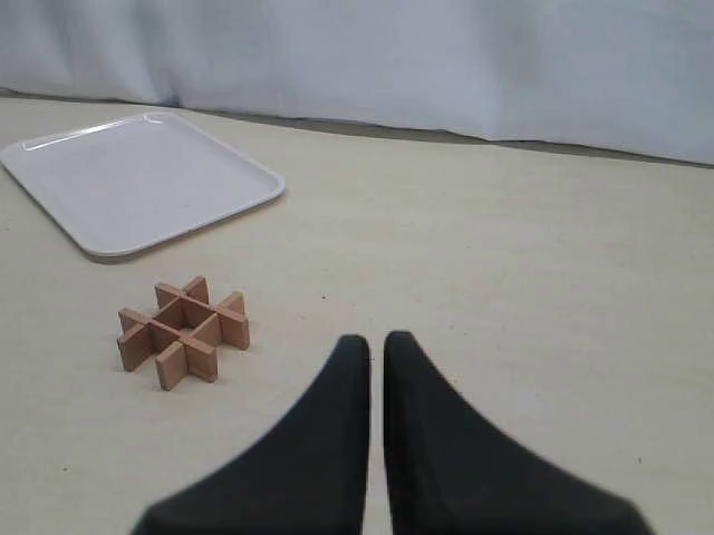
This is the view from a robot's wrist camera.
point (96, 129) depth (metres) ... 0.64
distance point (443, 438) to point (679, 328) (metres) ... 0.41
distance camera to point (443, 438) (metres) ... 0.07
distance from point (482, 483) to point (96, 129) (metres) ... 0.68
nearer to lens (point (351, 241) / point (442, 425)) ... point (442, 425)
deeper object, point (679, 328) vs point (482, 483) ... point (679, 328)
